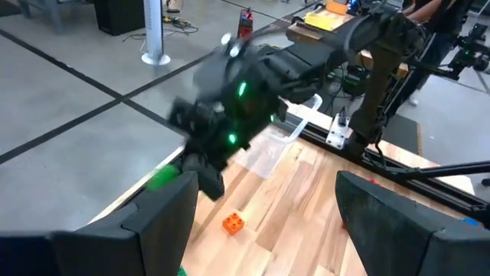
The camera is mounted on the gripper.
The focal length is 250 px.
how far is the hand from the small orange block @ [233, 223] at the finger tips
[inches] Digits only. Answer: 16.4
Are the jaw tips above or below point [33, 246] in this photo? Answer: above
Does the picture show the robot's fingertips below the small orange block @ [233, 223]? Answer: no
